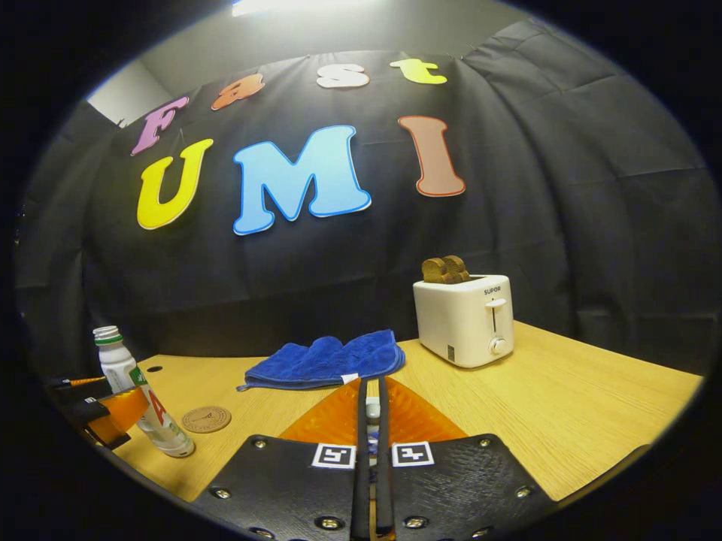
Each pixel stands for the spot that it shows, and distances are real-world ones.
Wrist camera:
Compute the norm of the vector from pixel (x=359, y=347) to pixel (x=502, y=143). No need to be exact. 85 centimetres
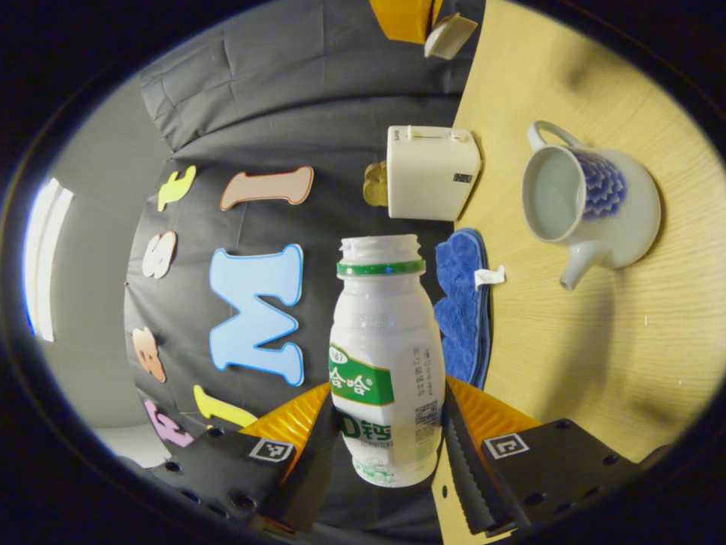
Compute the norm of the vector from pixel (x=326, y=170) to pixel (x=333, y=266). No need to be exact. 33 centimetres
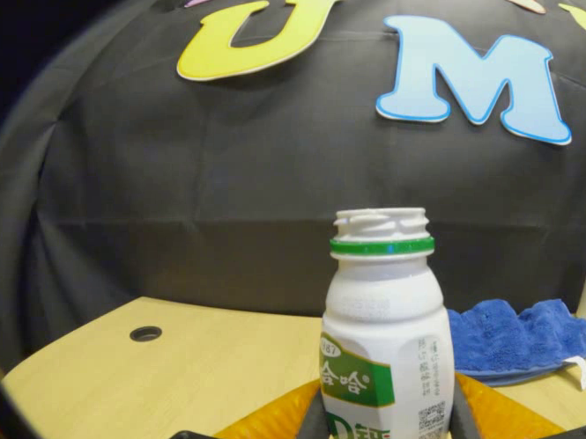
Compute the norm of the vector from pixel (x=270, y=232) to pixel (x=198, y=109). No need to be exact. 33 centimetres
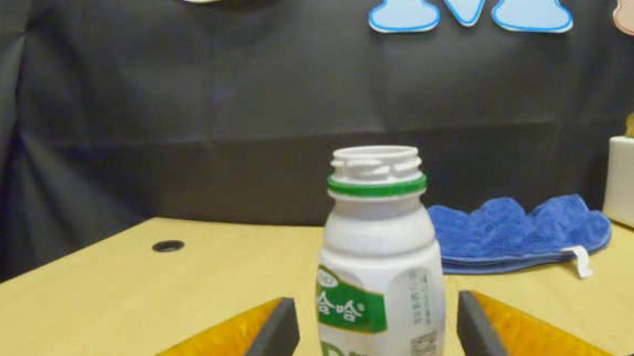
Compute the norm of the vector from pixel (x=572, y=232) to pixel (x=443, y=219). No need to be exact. 20 centimetres
